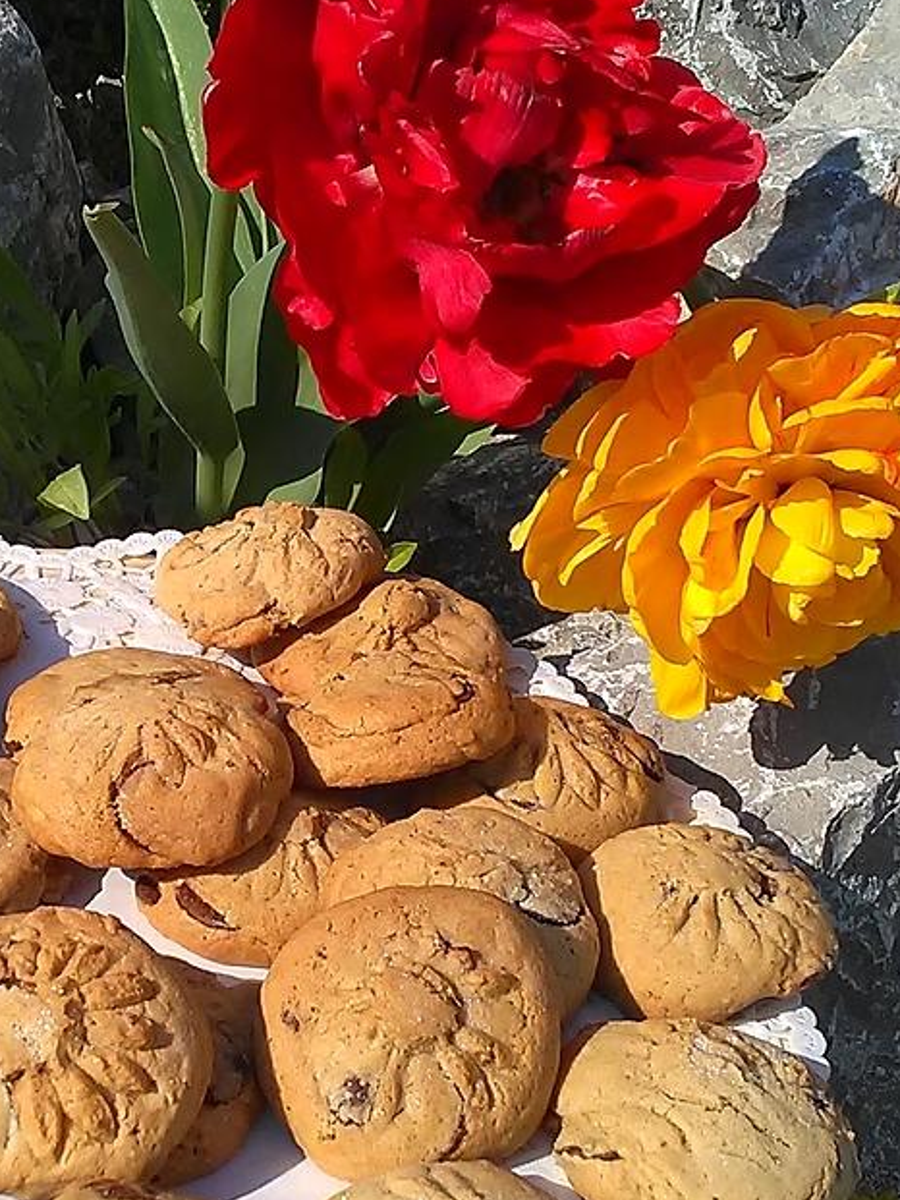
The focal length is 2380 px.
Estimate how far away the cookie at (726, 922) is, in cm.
52.3
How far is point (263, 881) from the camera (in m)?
0.524
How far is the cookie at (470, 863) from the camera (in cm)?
52.2
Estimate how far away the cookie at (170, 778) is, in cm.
51.3
